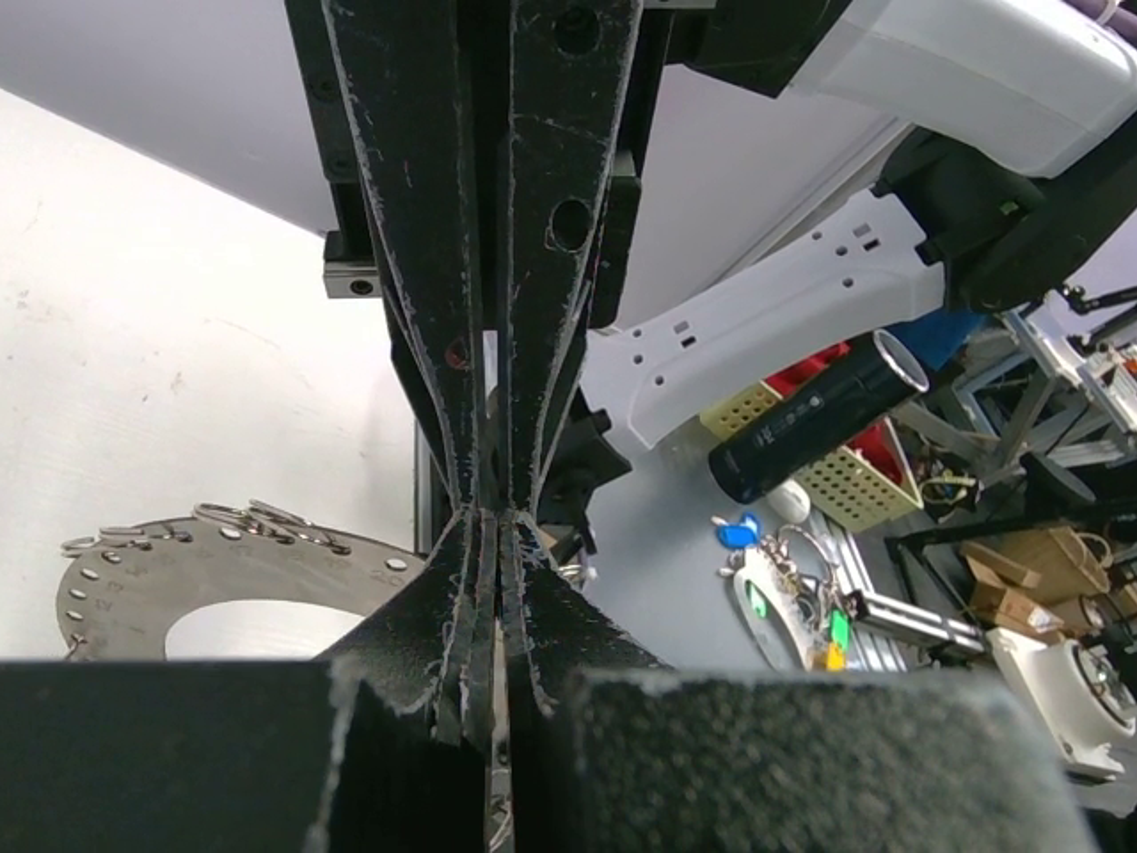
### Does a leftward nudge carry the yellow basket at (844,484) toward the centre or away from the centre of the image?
Toward the centre.

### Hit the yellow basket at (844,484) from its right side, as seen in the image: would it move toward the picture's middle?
Yes.

